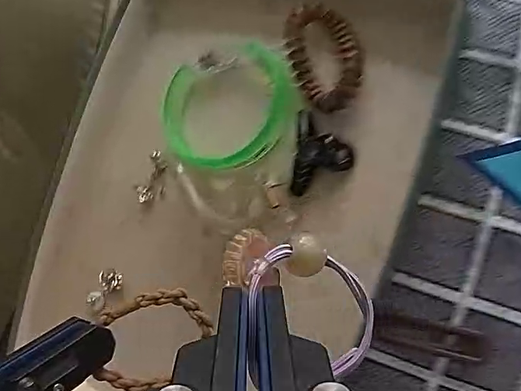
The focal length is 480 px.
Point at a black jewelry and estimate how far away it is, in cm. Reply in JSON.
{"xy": [317, 151], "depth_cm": 23.0}
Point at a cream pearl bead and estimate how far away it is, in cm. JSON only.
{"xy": [308, 256], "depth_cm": 13.8}
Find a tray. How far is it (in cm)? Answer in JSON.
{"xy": [187, 8], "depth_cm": 30.9}
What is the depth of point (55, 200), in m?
0.298
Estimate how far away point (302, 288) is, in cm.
23.8
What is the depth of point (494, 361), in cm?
19.0
